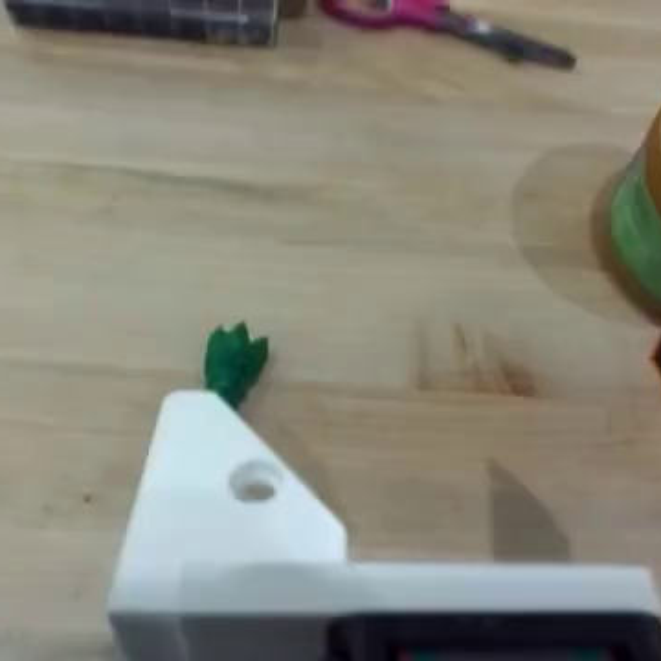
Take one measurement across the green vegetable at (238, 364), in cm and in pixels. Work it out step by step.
True size ≈ 3.7 cm
Opposite edges: (208, 344), (258, 378)
Apparent size = √((258 − 208)² + (378 − 344)²) = 60 px
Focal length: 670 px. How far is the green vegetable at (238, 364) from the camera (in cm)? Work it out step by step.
Distance from the camera = focal length × true size / apparent size = 670 × 3.7 / 60 = 41.3 cm
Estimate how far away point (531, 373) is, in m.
0.426
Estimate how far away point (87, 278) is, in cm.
43.0
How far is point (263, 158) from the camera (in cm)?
49.4
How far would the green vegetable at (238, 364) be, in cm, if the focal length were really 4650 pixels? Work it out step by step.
Distance from the camera = focal length × true size / apparent size = 4650 × 3.7 / 60 = 286.8 cm
